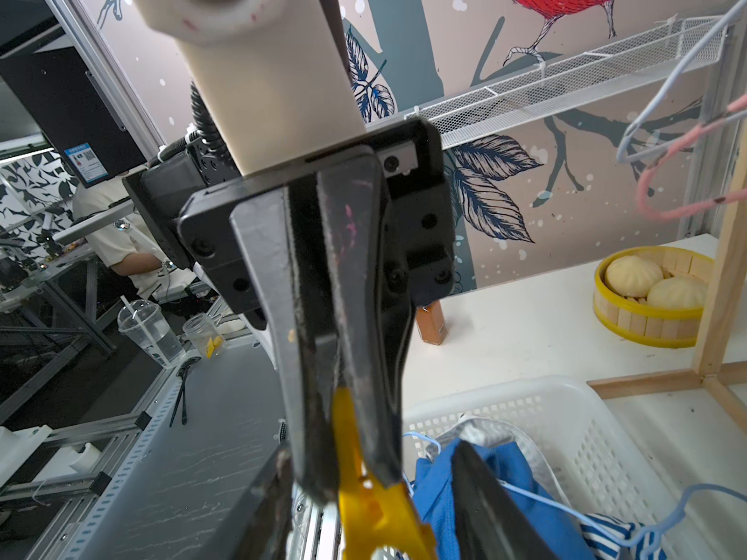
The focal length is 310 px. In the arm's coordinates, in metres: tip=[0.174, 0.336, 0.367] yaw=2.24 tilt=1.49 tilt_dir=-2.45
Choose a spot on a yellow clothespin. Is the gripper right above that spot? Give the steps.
Yellow clothespin: pixel (376, 519)
Spot straight below the gripper: (372, 455)
Gap right in the picture ≈ 0.003 m
Gap up in the picture ≈ -0.019 m
Picture right, in the arm's axes = (cos(yaw), sin(yaw)) = (cos(2.24), sin(2.24)) = (-0.620, 0.784)
Picture up, in the arm's axes = (-sin(yaw), cos(yaw)) = (-0.784, -0.620)
Move = gap right × picture right + gap up × picture up = 0.003 × (-0.620, 0.784) + (-0.019) × (-0.784, -0.620) = (0.013, 0.014) m
New position = tip + move = (0.174, 0.336) + (0.013, 0.014) = (0.187, 0.350) m
Length of the move = √(0.013² + 0.014²) = 0.019 m
Lined up (within 0.02 m)? 0.019 < 0.02, so yes
